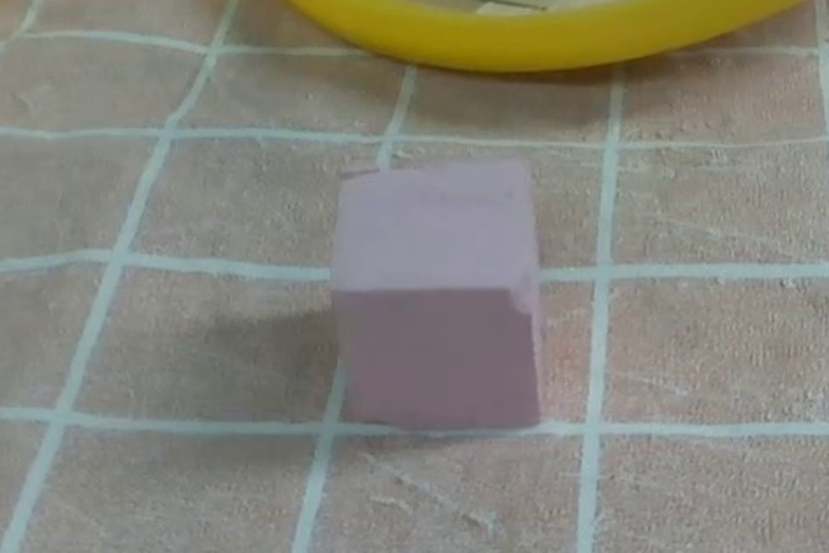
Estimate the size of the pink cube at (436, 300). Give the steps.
Physical size ≈ 4.7 cm
Edges: (436, 165), (436, 429)
Size in the image = 429 − 165 = 264 px
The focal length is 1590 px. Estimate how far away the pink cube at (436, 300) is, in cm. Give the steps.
Depth = focal length × physical size ÷ size in the image = 1590 × 4.7 ÷ 264 = 28.3 cm
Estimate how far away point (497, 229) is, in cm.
27.2
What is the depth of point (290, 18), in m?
0.38
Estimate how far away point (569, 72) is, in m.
0.36
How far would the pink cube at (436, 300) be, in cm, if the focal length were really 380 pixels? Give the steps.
Depth = focal length × physical size ÷ size in the image = 380 × 4.7 ÷ 264 = 6.8 cm
